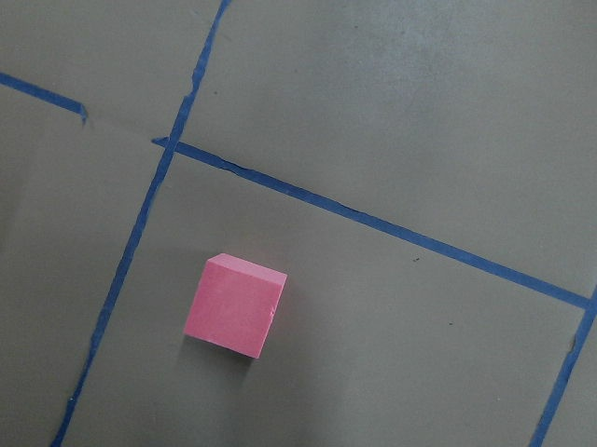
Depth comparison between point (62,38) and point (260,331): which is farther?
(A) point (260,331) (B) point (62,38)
(B) point (62,38)
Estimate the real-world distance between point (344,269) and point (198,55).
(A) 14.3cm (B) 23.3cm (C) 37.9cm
(B) 23.3cm
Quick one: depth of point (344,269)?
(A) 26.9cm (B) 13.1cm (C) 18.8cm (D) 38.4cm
(D) 38.4cm
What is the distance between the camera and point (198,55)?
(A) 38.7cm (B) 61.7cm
(A) 38.7cm
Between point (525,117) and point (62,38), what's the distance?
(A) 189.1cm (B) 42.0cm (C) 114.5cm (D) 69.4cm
(B) 42.0cm
